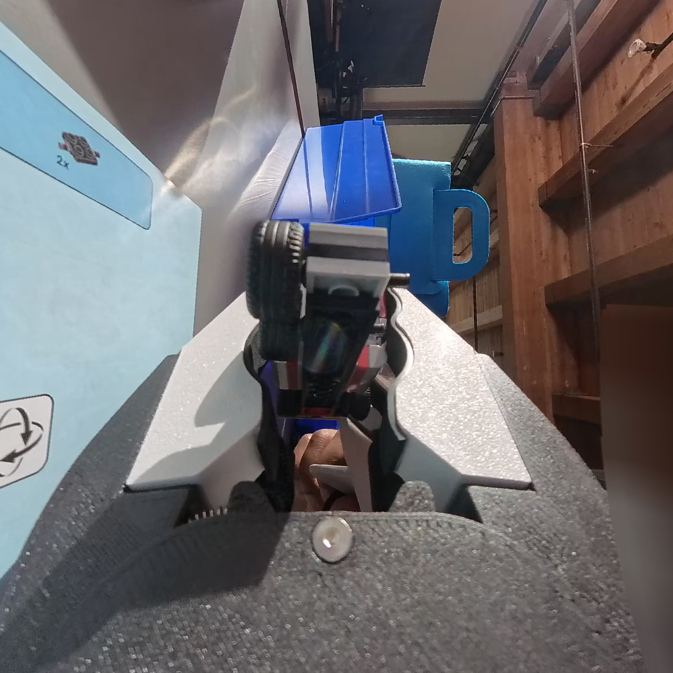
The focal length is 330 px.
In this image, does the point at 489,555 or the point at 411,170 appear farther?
the point at 411,170

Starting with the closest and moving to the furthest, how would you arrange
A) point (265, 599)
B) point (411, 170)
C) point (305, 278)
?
point (265, 599)
point (305, 278)
point (411, 170)

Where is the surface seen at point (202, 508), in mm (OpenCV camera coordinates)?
(-26, 33, 66)

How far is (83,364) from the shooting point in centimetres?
8.0

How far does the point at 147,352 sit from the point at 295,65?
1.249 ft

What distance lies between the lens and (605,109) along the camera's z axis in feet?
10.860

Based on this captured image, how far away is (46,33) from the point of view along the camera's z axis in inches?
2.52

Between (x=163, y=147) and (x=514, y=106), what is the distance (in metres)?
5.474

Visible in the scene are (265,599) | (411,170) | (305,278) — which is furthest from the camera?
(411,170)

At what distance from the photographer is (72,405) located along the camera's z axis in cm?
7.7

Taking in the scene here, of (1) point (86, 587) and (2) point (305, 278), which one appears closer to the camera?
(1) point (86, 587)

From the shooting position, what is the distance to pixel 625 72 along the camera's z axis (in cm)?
305.9

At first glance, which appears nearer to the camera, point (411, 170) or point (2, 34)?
point (2, 34)

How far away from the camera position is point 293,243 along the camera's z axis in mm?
71

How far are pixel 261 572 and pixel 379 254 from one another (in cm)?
6.4

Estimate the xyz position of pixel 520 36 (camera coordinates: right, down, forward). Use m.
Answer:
(2.117, -3.482, 3.604)

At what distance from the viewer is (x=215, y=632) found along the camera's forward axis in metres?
0.044

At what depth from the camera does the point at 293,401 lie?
0.137 metres

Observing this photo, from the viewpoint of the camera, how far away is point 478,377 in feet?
0.283

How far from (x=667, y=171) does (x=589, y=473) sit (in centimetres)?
398.9

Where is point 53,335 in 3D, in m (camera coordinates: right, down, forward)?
(-0.062, -0.001, 0.071)
